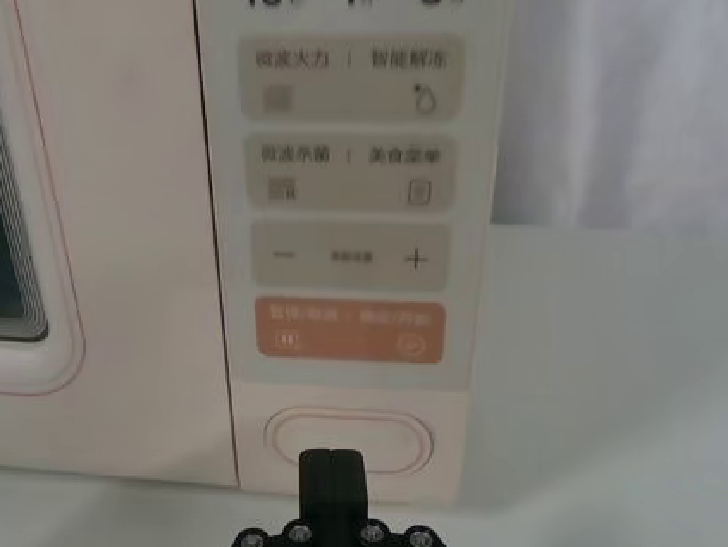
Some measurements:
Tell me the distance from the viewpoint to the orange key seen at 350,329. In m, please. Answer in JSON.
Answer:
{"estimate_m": 0.213}
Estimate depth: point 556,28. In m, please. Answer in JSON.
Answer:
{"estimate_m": 0.492}
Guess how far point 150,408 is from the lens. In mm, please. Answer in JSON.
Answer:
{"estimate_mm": 235}
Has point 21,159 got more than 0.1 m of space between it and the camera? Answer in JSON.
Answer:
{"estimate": true}
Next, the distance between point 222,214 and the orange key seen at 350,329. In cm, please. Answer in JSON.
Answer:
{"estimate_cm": 5.4}
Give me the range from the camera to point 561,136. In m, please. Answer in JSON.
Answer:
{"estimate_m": 0.531}
